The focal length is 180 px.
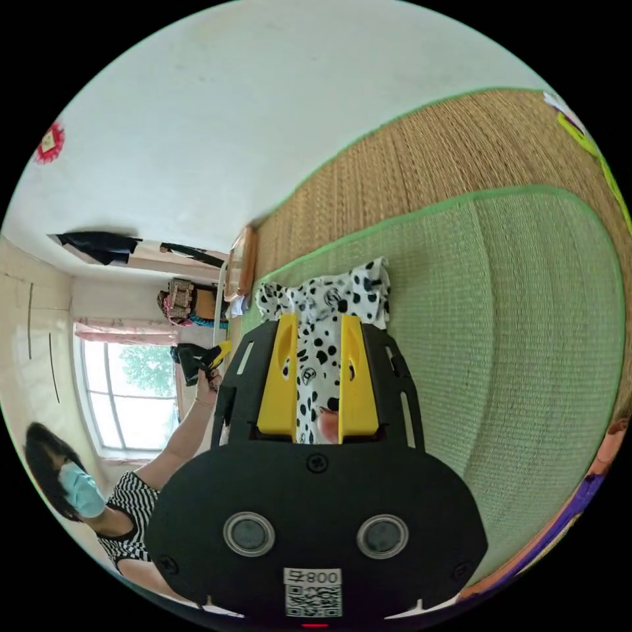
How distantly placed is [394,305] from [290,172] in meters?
0.520

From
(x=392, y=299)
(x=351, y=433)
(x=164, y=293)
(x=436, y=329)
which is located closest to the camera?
(x=351, y=433)

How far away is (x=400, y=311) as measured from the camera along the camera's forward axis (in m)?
0.261

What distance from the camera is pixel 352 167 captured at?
0.340 m

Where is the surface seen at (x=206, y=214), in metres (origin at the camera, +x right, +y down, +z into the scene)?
(-0.514, -0.486, 0.670)

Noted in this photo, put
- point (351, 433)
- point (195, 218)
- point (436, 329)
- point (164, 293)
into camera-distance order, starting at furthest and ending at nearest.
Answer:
point (164, 293) → point (195, 218) → point (436, 329) → point (351, 433)

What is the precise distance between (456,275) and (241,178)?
0.665m

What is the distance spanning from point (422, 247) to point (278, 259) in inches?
18.87

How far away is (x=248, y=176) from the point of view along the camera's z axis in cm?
46.8

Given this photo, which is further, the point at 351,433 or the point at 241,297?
the point at 241,297

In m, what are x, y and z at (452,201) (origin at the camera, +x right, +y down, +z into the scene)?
(0.190, -0.171, 0.187)

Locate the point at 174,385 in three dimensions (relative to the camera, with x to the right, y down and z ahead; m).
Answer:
(-2.621, 1.155, 2.624)

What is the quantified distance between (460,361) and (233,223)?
98.2 centimetres

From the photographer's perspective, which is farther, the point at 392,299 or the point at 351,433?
the point at 392,299

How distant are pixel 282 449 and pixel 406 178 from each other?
1.262ft

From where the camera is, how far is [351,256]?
347 mm

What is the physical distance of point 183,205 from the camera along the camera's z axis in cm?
57.3

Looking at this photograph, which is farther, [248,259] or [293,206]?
[248,259]

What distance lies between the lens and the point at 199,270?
183.7cm

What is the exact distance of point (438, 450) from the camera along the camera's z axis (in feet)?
0.611

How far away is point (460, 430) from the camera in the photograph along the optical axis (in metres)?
0.170

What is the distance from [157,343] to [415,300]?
11.188ft

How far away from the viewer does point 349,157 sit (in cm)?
34.6
